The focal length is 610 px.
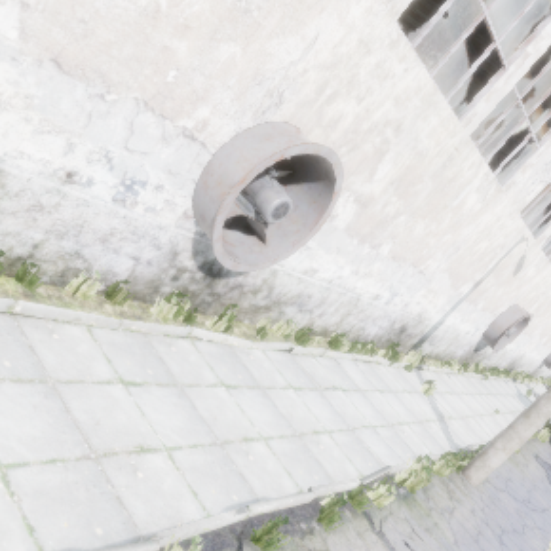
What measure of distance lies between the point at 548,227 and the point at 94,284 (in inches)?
637

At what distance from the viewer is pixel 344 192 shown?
1058cm

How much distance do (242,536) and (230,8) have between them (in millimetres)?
5679

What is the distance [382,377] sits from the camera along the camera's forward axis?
49.8ft

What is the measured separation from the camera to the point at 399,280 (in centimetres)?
1470

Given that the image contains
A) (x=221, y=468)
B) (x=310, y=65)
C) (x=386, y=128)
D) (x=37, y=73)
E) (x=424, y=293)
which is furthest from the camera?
(x=424, y=293)

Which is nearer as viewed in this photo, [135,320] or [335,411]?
[135,320]

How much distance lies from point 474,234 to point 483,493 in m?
6.48

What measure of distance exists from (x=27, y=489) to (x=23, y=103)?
3.59m

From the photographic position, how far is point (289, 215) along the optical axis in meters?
9.69

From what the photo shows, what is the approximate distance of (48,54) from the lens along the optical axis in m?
6.01

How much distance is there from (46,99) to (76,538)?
4.12 m

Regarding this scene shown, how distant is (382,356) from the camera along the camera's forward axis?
53.7 feet

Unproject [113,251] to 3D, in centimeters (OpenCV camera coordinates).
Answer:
(-209, -28, 827)

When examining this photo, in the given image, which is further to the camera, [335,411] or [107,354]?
[335,411]

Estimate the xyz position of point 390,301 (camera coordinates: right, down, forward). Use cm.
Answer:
(299, 69, 1527)

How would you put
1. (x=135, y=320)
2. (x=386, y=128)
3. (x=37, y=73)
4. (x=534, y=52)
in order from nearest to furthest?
(x=37, y=73) → (x=135, y=320) → (x=386, y=128) → (x=534, y=52)

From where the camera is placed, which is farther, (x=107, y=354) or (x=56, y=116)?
(x=107, y=354)

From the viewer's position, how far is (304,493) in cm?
773

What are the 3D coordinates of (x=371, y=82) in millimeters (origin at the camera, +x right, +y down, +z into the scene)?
(1446, -2790, 8987)

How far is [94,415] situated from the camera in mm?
6454

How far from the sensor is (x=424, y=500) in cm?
1058

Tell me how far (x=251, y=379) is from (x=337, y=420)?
2.05 metres
